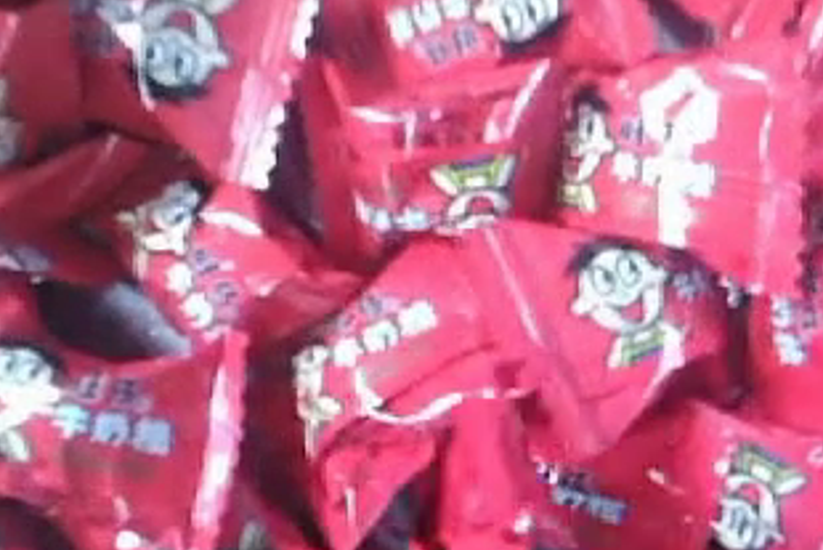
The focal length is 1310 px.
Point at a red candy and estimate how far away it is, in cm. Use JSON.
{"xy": [192, 43], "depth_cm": 16.7}
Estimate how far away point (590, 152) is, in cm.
16.8
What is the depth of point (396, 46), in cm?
17.0
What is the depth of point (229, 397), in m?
0.167
